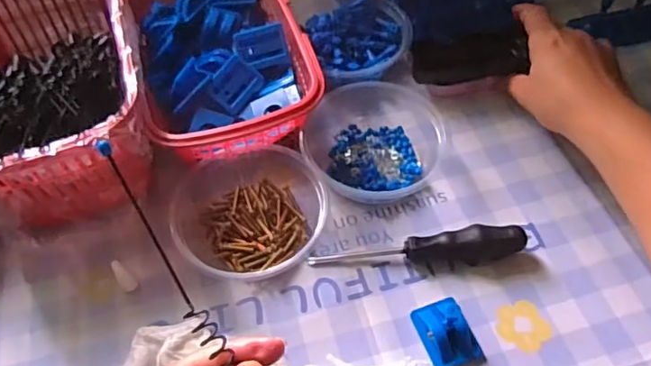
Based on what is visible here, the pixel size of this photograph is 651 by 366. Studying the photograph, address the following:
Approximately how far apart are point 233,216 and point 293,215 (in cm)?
4.7

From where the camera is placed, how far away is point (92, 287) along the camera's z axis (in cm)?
41.3

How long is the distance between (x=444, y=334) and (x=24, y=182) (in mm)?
313

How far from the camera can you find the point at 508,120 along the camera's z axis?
0.487 m

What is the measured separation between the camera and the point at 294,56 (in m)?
0.466

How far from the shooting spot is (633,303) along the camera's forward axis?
39.6cm

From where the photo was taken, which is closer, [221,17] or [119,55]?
[119,55]

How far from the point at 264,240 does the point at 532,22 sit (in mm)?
286

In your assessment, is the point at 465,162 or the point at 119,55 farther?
the point at 465,162

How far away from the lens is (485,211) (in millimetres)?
443

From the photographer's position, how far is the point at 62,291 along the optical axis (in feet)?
1.349

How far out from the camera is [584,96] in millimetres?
409

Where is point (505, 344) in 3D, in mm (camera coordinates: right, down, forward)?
(123, 111, 382)

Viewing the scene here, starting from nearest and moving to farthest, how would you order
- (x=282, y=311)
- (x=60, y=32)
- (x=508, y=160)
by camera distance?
(x=282, y=311), (x=508, y=160), (x=60, y=32)

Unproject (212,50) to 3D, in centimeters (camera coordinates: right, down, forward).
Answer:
(-10.5, -12.2, 49.6)

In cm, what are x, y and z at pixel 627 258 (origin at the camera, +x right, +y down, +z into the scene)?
(22.2, 5.5, 41.2)

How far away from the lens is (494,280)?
16.12 inches

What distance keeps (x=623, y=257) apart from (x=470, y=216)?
11.2 cm

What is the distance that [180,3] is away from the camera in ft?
1.646

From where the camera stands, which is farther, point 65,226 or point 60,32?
point 60,32

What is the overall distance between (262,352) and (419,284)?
6.69 inches

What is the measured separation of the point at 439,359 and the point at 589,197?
184 millimetres

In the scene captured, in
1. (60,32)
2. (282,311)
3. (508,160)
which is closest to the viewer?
(282,311)
